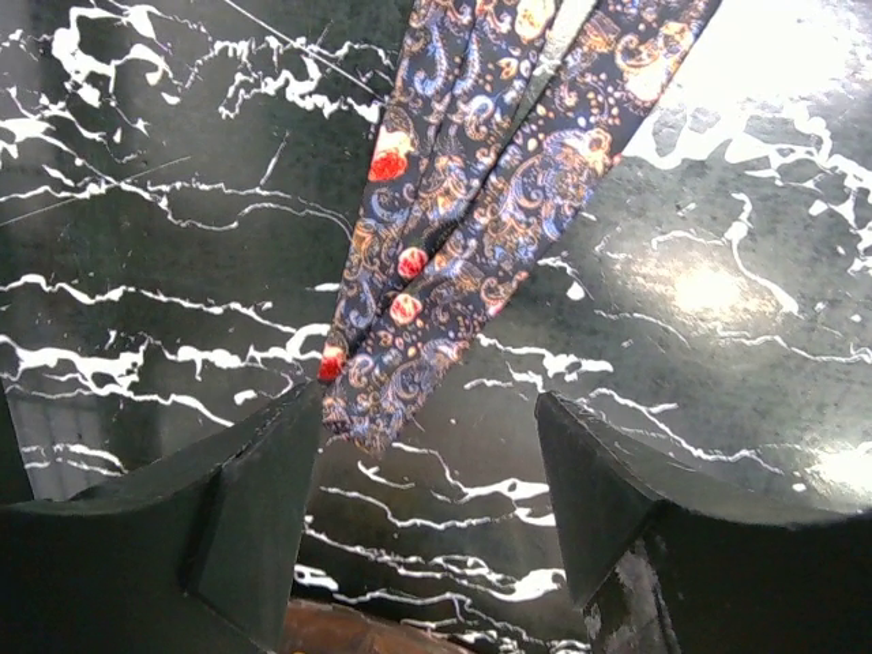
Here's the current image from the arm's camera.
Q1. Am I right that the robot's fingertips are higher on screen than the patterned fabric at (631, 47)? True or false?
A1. false

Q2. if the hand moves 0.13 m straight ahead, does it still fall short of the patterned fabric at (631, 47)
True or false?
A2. false

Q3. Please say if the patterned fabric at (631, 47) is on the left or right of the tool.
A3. right

